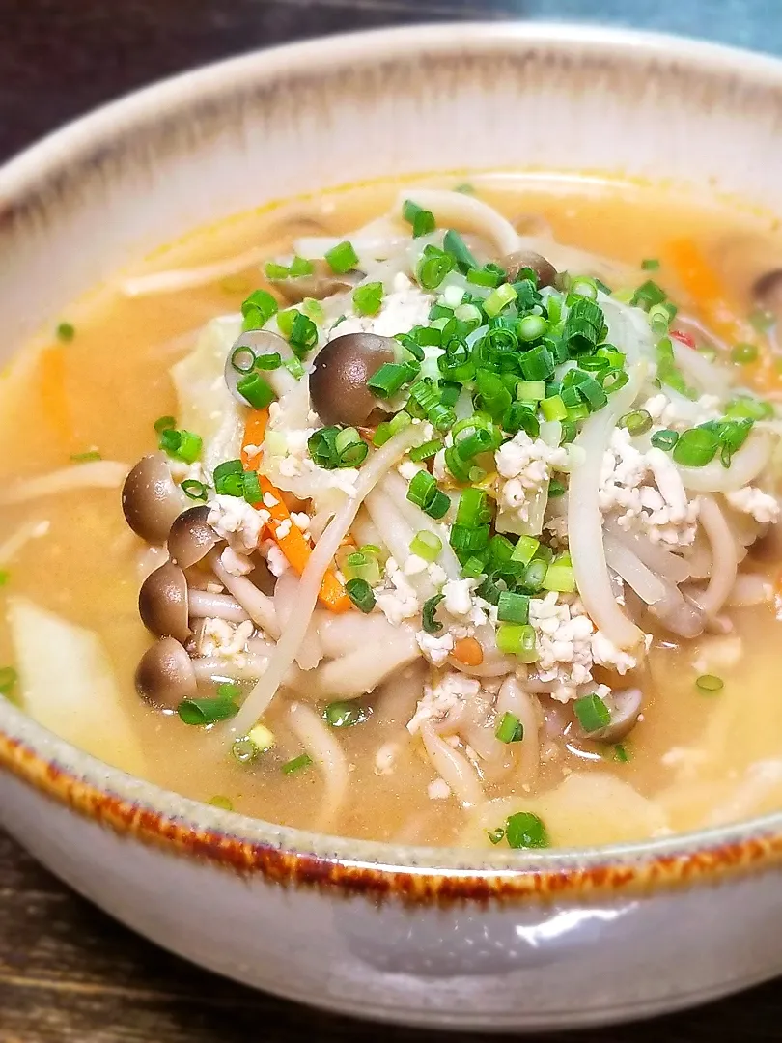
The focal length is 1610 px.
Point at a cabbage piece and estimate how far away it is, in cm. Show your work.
Position in the image: (70, 686)
Edge pixels: (11, 598), (142, 775)
Apparent span = sqrt((142 - 11)^2 + (775 - 598)^2) = 220 px
Real span: about 4.2 cm
Distance from the camera = focal length * real span / apparent span = 1610 * 4.2 / 220 = 30.7 cm
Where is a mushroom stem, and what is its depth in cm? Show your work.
Position in the image: (248, 598)
Edge pixels: (209, 555), (279, 633)
Apparent span = sqrt((279 - 209)^2 + (633 - 555)^2) = 105 px
Real span: about 1.9 cm
Distance from the camera = focal length * real span / apparent span = 1610 * 1.9 / 105 = 29.1 cm
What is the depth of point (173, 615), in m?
0.300
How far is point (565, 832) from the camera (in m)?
0.280
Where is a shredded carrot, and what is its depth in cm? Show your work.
Position in the image: (284, 518)
Edge pixels: (244, 428), (331, 611)
Apparent span = sqrt((331 - 244)^2 + (611 - 428)^2) = 203 px
Real span: about 3.8 cm
Distance from the camera = focal length * real span / apparent span = 1610 * 3.8 / 203 = 30.1 cm
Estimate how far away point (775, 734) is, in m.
0.297
